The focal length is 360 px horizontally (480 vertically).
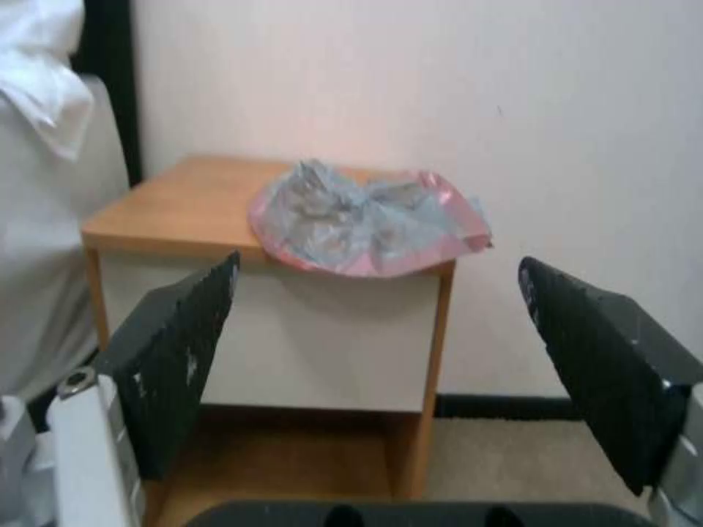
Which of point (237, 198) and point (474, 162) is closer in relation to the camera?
point (237, 198)

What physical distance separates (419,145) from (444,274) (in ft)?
1.091

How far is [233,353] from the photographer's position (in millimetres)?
397

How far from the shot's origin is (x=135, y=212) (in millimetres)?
388

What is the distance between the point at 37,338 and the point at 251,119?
39.6 centimetres

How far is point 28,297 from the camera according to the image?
35.9 centimetres

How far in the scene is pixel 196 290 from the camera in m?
0.101

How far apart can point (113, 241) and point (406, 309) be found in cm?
29.9

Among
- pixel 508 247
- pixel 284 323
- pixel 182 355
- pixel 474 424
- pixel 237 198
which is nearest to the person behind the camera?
pixel 182 355

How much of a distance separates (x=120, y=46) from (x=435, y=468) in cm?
81.5

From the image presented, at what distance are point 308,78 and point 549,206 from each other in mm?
504

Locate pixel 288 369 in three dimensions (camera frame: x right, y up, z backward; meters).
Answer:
(-0.071, -0.092, -0.409)

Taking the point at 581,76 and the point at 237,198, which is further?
the point at 581,76

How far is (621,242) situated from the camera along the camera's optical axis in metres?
0.736

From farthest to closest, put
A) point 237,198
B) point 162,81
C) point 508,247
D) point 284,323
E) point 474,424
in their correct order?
point 474,424, point 508,247, point 162,81, point 237,198, point 284,323

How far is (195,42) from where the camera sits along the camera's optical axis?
0.594 meters

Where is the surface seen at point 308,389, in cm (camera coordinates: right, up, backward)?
(-5.0, -11.1, -41.9)

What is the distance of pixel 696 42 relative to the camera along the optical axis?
0.629m

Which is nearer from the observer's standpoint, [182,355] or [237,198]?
[182,355]

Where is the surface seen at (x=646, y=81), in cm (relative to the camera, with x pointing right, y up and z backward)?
(54.3, 25.1, -64.6)

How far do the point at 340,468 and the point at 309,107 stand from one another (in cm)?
48.4

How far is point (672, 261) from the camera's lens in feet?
2.469

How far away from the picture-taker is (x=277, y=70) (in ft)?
2.015
